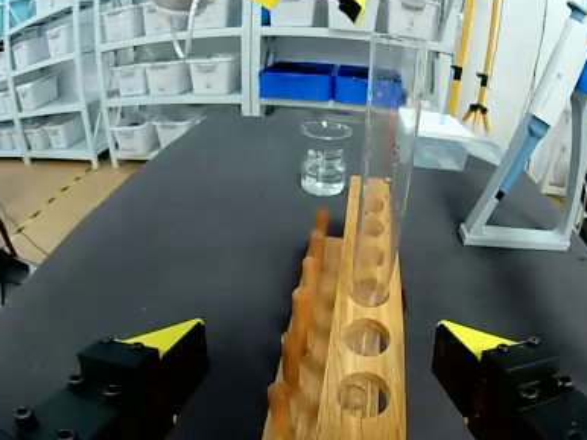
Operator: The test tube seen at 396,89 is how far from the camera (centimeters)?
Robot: It's 10.5 cm away.
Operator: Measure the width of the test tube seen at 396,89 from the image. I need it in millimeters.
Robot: Best guess: 19 mm.
